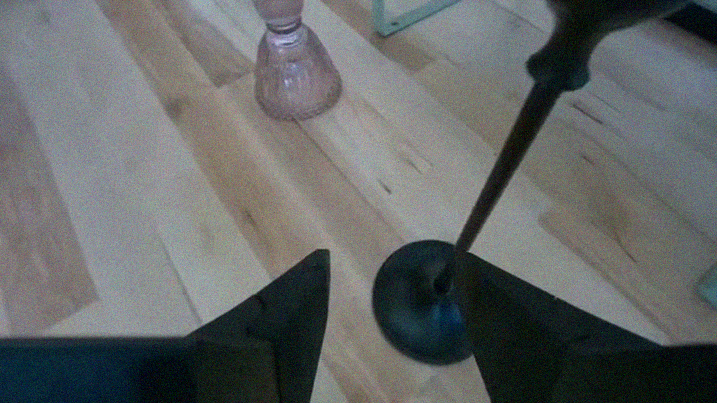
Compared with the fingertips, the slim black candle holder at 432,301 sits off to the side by 1.1 inches right.
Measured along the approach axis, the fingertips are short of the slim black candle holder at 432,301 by 2.7 inches.
